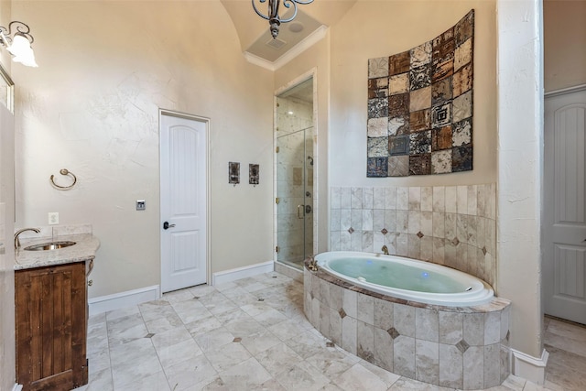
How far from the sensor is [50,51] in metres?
2.38

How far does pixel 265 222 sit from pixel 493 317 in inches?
115

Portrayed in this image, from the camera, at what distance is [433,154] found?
2561mm

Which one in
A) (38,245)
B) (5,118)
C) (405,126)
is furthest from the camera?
(405,126)

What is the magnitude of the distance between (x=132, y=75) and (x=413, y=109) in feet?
10.4

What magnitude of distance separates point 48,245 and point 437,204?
144 inches

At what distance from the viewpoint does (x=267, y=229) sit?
3.96 metres

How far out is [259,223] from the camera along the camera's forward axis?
387 cm

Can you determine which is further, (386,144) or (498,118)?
(386,144)

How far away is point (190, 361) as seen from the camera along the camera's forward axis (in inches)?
74.1

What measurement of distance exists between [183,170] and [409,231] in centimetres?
287

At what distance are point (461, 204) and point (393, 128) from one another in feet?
3.61

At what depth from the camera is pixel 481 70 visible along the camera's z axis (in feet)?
6.86

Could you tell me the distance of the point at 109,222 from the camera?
267 centimetres

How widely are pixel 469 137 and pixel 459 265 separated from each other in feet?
3.92

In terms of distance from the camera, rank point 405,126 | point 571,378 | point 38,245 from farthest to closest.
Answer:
point 405,126 → point 38,245 → point 571,378

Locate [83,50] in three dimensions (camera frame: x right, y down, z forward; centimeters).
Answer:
(-213, -147, 253)

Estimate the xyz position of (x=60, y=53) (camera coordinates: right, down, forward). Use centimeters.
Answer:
(-227, -139, 242)

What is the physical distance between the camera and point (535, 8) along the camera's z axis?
167cm

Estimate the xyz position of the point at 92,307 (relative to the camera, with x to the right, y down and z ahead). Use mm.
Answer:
(-2093, 1168, 2594)

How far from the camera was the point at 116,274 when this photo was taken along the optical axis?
272 cm

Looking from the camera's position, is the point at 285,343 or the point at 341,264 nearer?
the point at 285,343

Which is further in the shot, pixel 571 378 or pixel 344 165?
pixel 344 165
